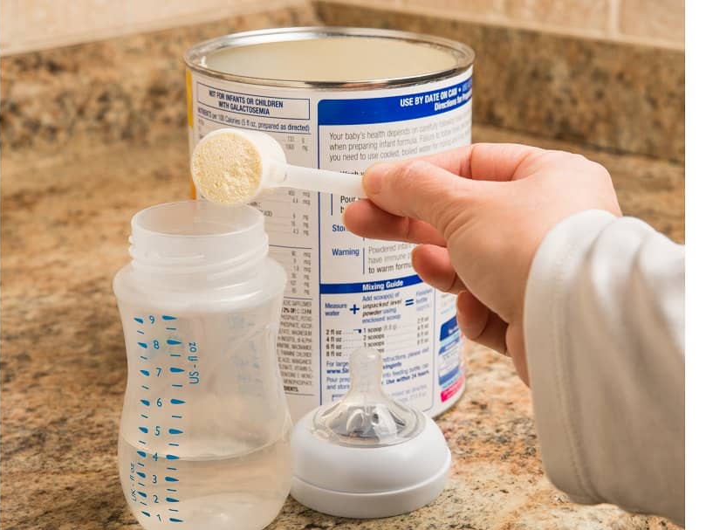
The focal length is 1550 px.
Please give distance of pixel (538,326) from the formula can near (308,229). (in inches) around 5.4in
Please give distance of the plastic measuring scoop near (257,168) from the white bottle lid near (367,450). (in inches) around 4.9in
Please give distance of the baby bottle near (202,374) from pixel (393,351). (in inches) around 3.9in
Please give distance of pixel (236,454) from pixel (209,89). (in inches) around 6.2in
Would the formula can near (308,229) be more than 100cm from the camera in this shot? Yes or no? no
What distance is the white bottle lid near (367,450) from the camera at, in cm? around 64.2cm
